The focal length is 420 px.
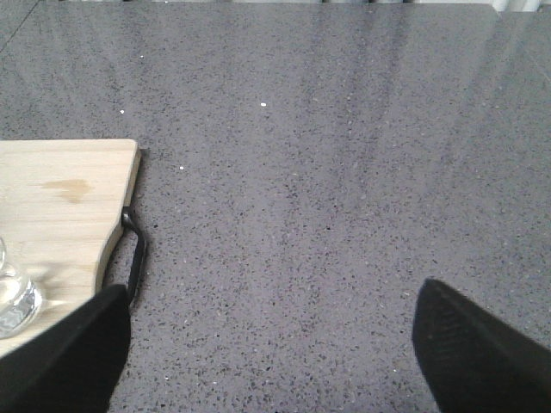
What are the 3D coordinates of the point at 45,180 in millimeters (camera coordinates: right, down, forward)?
(-202, -15, 369)

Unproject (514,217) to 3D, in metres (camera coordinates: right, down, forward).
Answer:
(0.207, 0.017, 0.373)

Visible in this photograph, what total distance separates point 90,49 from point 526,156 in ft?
1.699

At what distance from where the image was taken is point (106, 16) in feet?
1.943

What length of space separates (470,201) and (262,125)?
218 millimetres

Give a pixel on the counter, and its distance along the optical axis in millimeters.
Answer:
(344, 172), 406 millimeters

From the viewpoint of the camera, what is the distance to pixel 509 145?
433 mm

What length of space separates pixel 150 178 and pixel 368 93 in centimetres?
26.4

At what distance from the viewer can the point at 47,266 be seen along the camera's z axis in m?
0.312

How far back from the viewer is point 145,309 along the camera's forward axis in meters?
0.310

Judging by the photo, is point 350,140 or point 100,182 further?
point 350,140

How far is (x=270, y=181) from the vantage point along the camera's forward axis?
1.297 ft

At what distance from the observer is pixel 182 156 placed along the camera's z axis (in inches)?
16.35

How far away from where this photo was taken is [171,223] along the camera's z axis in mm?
362

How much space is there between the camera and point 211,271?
33.2cm

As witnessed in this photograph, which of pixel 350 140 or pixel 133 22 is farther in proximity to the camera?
pixel 133 22

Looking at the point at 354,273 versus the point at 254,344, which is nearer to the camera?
the point at 254,344

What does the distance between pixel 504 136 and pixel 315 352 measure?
310 millimetres
